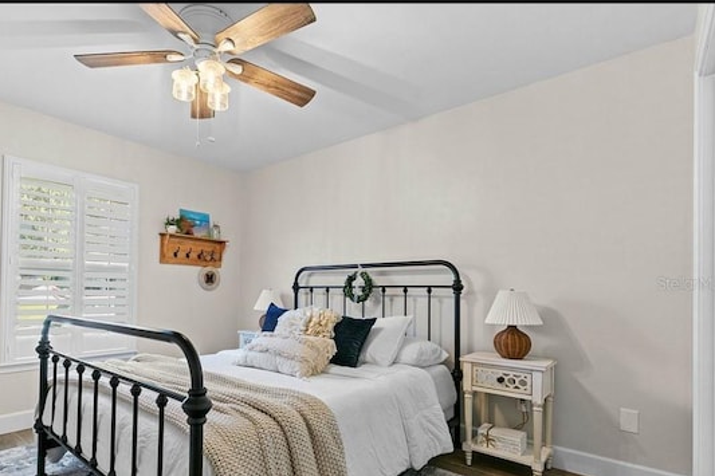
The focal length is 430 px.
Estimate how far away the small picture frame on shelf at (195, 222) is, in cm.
445.9
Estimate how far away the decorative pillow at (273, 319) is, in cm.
363.2
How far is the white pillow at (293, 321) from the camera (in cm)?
306.3
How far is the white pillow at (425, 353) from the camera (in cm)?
296.1
